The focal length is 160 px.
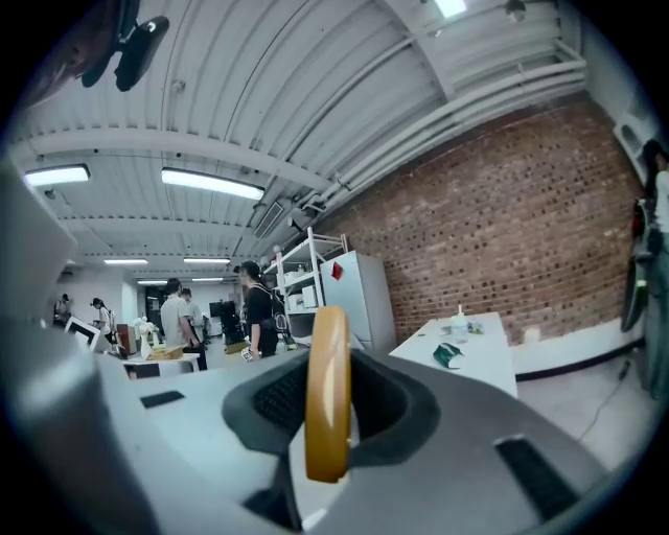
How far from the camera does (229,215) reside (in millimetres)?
2630

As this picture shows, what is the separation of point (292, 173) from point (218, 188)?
93.0cm

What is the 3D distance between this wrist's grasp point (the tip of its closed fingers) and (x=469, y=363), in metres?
0.785

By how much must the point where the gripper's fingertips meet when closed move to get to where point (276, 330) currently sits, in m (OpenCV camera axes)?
(-0.556, 0.515, 1.289)

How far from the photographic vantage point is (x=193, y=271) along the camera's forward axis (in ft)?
14.853

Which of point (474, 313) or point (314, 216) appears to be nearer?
point (474, 313)

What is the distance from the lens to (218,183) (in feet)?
4.644

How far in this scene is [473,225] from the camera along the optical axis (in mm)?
1225

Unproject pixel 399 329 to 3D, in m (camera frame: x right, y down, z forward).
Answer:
(0.767, 0.712, 1.775)

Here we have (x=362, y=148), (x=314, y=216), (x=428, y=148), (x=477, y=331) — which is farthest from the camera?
(x=314, y=216)

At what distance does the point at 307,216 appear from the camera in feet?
8.825

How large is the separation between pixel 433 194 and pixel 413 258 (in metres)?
0.749

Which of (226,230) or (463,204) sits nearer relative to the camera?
(463,204)

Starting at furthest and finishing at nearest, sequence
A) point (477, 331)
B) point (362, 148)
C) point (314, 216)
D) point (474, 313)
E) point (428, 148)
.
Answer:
point (314, 216) > point (362, 148) > point (428, 148) > point (474, 313) > point (477, 331)

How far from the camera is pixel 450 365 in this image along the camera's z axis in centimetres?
54.2

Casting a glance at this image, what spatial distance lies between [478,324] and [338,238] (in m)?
1.884

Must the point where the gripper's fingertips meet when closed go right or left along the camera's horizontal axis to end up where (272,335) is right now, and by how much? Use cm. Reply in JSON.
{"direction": "left", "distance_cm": 59.3}

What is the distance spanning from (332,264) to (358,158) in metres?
1.586

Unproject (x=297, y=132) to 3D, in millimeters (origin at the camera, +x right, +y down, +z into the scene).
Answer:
(-438, -1567, 1432)

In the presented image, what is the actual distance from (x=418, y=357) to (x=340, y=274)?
3.507 feet

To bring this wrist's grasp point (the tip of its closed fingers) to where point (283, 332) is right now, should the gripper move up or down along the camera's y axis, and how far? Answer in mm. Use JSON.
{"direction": "down", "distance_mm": 551}

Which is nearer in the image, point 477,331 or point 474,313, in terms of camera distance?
point 477,331

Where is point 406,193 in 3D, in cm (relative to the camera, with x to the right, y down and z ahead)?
(84.2, -92.7, 171.2)

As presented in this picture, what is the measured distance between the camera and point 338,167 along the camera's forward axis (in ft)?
6.850

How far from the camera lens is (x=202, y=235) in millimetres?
3040

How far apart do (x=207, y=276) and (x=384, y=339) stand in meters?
6.105

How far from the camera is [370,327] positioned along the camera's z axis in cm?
139.4
